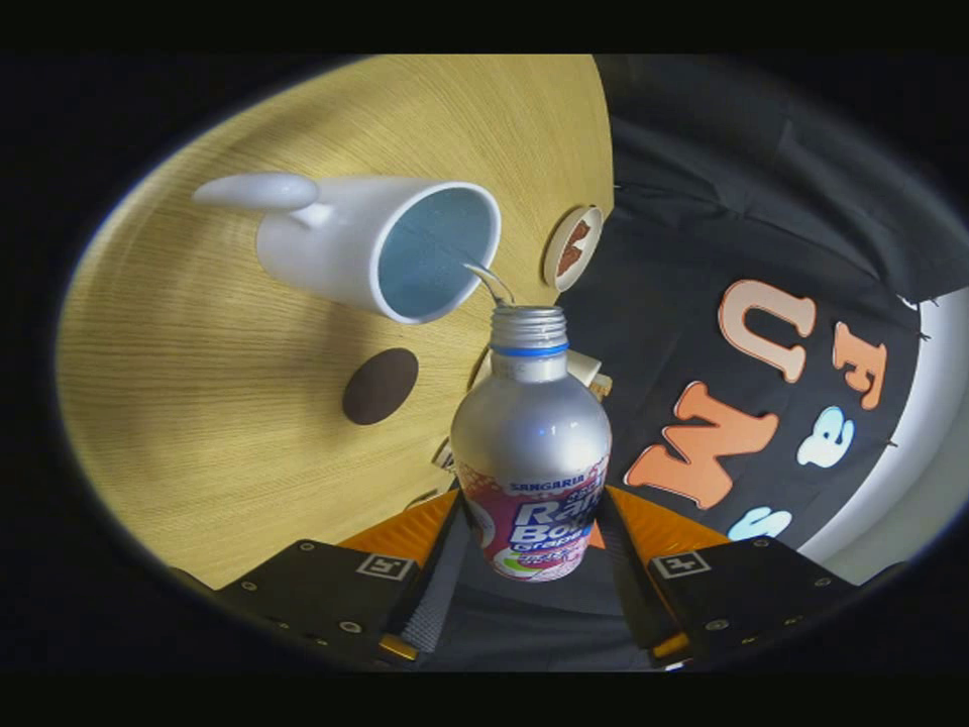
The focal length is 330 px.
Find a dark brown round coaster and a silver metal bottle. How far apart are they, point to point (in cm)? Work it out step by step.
Dark brown round coaster: at (379, 387), depth ≈ 30.7 cm
Silver metal bottle: at (531, 425), depth ≈ 10.6 cm
Gap across the image ≈ 15.1 cm
Depth gap = 30.7 − 10.6 = 20.1 cm
Total distance = √(gap across the image² + depth gap²) = √(15.1² + 20.1²) = 25.1 cm
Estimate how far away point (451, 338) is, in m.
0.395
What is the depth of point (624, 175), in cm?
71.6
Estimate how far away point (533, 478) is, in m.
0.106
